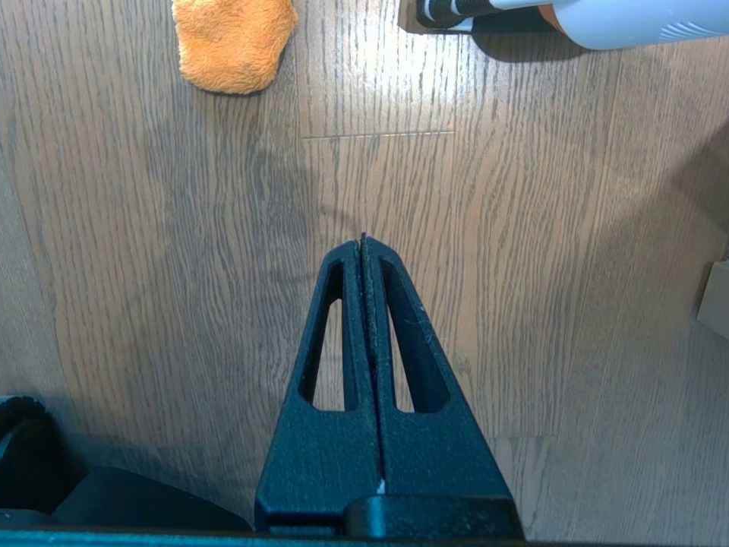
What depth would a depth sensor at the camera report for pixel (92, 178)?
A. 39.8 cm
B. 100.1 cm
C. 63.1 cm
-> A
What depth would a depth sensor at the camera report for the cloth located at (234, 42)?
A. 34.7 cm
B. 18.5 cm
C. 65.0 cm
-> A
What depth would a depth sensor at the camera report for pixel (576, 210)?
A. 68.9 cm
B. 45.2 cm
-> B
What depth would a depth sensor at the camera report for pixel (127, 426)?
A. 24.0 cm
B. 34.3 cm
C. 48.9 cm
D. 16.8 cm
-> C
What depth would a depth sensor at the camera report for pixel (31, 212)?
A. 23.8 cm
B. 40.3 cm
-> B
What depth would a depth sensor at the camera report for pixel (437, 146)?
A. 41.9 cm
B. 85.9 cm
C. 20.5 cm
-> A
Please report the distance between the lens and pixel (68, 119).
A. 37.9 cm
B. 14.6 cm
C. 23.5 cm
D. 61.3 cm
-> A
I'd like the distance from the camera to pixel (211, 513).
A. 51.2 cm
B. 27.3 cm
-> A
